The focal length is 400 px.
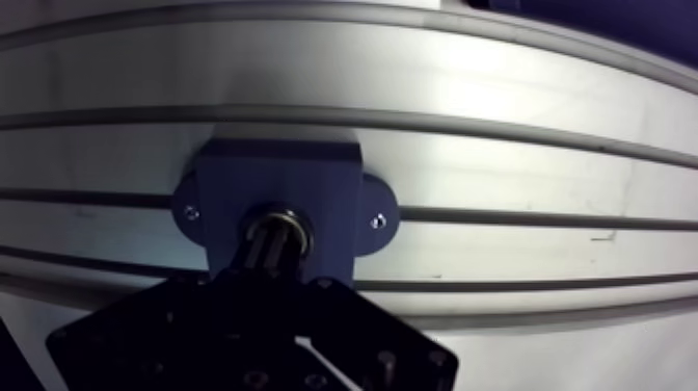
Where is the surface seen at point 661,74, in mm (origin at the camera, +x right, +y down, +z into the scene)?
(187, -78, 171)

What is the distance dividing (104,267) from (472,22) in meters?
0.263

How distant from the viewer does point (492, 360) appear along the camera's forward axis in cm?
25.5

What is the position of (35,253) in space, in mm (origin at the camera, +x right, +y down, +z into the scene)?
(-226, 34, 225)

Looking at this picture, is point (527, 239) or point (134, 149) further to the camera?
point (527, 239)

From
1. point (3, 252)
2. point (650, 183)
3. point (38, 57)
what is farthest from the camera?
point (3, 252)

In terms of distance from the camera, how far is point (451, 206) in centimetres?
20.8

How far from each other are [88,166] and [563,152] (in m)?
0.266

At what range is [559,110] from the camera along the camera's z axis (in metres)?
0.181

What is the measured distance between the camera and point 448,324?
244 millimetres

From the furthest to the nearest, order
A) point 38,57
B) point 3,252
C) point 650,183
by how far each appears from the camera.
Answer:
point 3,252 > point 650,183 > point 38,57

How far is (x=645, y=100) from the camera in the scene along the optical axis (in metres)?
0.176

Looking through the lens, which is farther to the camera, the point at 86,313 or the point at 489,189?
the point at 86,313

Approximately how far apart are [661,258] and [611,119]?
0.449 ft

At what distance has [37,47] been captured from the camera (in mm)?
157

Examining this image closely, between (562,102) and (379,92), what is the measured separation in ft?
0.318

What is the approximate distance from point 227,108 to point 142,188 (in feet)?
0.225

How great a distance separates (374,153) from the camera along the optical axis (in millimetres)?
194

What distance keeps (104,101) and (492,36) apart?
0.651ft

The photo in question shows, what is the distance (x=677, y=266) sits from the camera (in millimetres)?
237

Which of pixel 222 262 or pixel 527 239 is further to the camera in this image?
pixel 527 239

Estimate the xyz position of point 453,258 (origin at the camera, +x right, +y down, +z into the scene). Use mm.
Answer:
(63, 30, 224)

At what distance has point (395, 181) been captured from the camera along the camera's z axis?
201 mm
